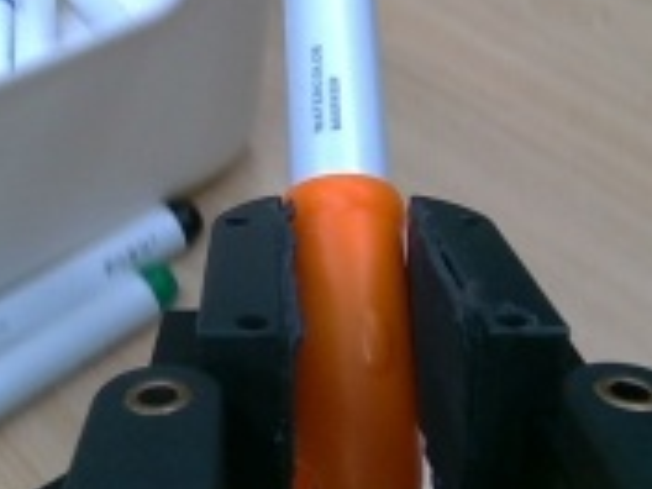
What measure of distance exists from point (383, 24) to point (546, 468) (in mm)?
272

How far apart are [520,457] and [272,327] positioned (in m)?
0.027

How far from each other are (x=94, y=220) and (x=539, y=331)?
0.171 meters

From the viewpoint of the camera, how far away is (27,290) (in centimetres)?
21.7

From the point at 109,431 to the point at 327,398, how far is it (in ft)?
0.110

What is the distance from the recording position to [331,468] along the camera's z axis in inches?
3.58

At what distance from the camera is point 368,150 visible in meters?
0.117

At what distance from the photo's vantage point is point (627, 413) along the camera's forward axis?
0.225 feet

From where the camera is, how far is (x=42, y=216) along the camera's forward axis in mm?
206

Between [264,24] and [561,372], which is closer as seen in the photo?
[561,372]

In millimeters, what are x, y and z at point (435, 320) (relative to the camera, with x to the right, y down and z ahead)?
(11, 8, 87)

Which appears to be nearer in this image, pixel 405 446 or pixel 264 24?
pixel 405 446

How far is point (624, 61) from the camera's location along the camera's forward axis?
12.86 inches

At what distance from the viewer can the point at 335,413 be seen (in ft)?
0.302

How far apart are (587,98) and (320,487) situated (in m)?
0.254

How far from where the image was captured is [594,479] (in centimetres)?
6.5

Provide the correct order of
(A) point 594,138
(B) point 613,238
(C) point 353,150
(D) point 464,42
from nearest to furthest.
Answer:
(C) point 353,150, (B) point 613,238, (A) point 594,138, (D) point 464,42

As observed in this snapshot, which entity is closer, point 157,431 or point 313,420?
point 157,431

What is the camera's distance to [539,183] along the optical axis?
281mm

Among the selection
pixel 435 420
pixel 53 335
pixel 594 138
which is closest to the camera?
pixel 435 420

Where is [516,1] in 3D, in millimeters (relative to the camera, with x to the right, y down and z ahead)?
(81, -104, 344)

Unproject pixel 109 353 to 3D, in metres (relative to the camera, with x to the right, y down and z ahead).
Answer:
(-0.061, 0.031, 0.225)

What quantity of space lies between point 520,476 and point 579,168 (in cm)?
22.5
